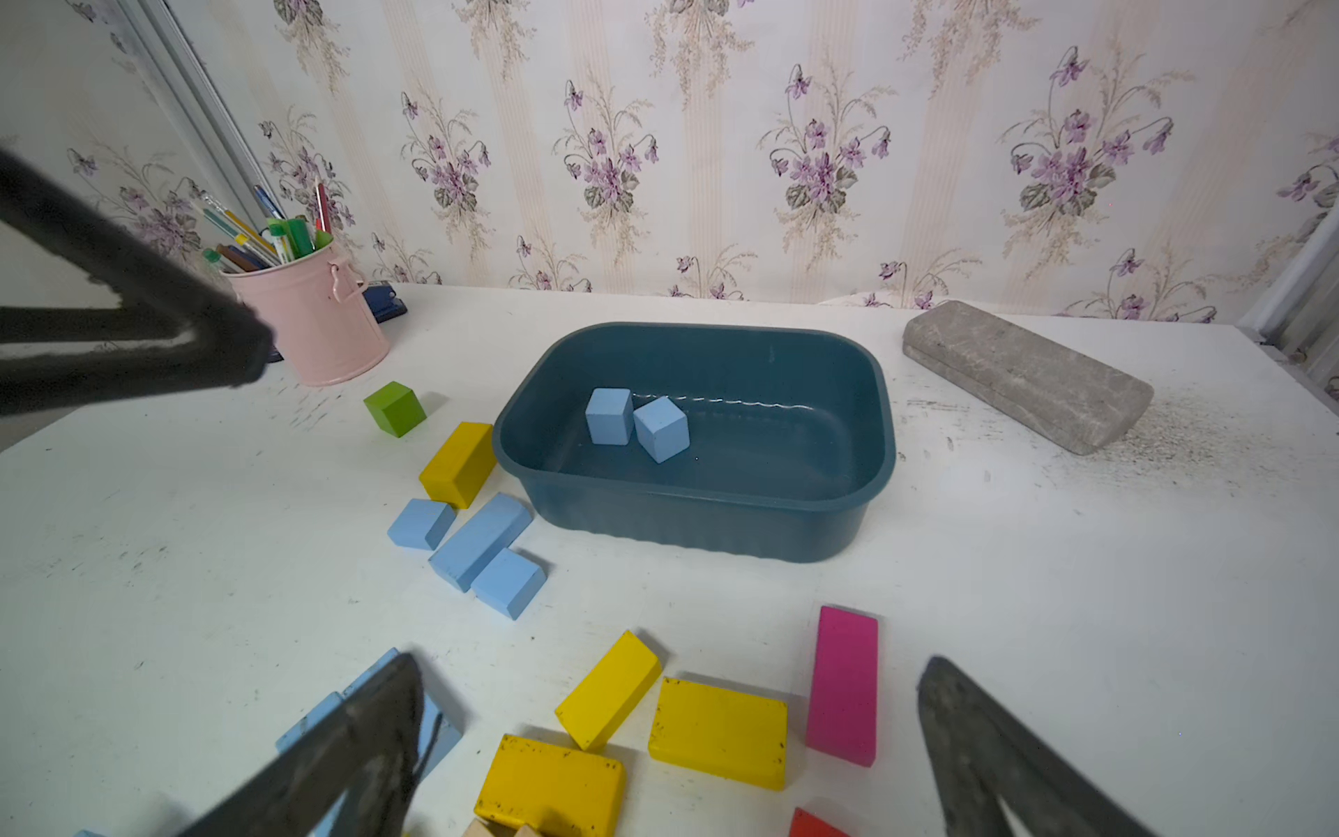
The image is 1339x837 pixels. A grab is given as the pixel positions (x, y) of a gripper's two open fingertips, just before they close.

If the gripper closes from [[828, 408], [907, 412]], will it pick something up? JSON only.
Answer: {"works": true}

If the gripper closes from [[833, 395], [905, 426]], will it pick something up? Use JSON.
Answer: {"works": false, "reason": "off_balance"}

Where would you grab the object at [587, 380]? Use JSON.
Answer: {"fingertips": [[825, 451], [929, 492]]}

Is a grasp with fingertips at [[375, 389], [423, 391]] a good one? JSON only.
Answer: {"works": false, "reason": "misses"}

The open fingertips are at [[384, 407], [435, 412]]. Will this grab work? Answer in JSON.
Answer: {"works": true}

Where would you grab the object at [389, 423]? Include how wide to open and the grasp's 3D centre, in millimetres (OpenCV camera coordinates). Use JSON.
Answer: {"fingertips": [[358, 442], [435, 395]], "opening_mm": 72, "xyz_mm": [-247, 2, 422]}

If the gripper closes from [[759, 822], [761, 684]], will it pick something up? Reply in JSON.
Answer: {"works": true}

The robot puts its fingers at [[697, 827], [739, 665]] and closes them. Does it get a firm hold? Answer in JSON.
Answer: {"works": true}

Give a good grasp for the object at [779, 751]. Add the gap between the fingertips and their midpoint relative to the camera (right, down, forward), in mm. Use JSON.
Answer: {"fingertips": [[710, 808], [727, 675]], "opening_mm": 53, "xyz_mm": [22, 142, 222]}

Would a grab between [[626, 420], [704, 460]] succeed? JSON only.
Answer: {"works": false, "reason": "blocked"}

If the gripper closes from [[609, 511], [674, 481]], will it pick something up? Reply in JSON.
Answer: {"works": false, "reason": "misses"}

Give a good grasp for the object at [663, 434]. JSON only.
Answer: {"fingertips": [[627, 467], [690, 414]]}

